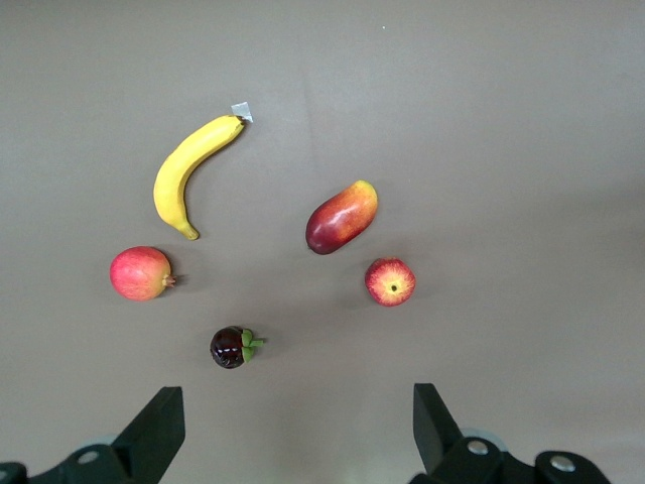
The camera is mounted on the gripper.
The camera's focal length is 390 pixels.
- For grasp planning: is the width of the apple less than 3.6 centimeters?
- No
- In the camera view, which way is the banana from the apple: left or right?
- Left
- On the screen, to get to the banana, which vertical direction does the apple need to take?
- Up
